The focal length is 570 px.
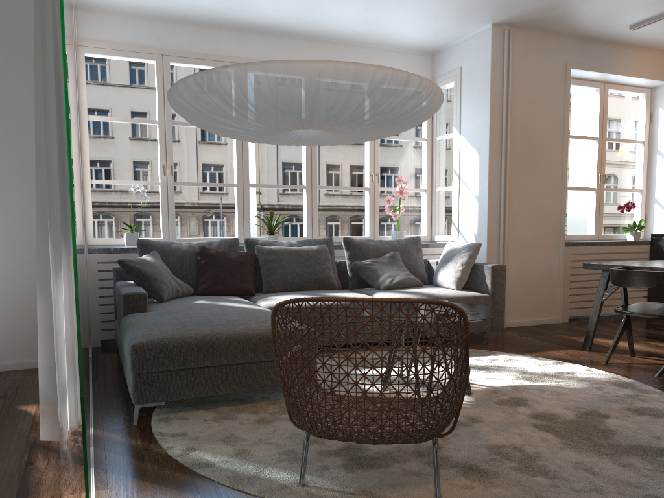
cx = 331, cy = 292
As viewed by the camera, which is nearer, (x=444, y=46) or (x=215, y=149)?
(x=444, y=46)

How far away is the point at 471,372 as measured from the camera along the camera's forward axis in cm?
373

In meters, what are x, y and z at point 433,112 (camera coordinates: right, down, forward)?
(0.54, -0.95, 3.04)

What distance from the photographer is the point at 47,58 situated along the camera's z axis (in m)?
2.30

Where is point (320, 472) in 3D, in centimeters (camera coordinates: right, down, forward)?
(-4, 69, 219)

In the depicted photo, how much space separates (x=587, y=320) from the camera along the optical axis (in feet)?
19.6

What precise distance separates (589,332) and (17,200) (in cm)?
424

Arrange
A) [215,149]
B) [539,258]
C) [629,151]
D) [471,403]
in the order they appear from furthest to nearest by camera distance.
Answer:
[215,149]
[629,151]
[539,258]
[471,403]

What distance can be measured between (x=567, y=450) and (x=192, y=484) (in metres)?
1.53

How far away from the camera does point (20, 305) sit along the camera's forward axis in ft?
12.8

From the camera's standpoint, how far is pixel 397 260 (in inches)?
204

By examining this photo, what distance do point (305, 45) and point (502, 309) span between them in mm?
3101

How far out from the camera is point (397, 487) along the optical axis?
6.77 ft

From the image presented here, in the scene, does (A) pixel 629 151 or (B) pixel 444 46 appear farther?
(A) pixel 629 151

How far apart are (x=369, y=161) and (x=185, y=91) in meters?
3.37

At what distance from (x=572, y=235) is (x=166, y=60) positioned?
4369mm

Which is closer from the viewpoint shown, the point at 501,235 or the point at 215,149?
the point at 501,235

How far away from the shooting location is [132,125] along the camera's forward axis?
2241 inches

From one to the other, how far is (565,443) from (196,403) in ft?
6.11

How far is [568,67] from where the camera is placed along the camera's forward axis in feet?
18.1

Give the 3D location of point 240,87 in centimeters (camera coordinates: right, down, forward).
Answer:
(-40, -90, 251)

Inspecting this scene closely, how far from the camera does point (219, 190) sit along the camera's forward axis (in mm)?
57641

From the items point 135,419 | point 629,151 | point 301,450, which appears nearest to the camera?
point 301,450
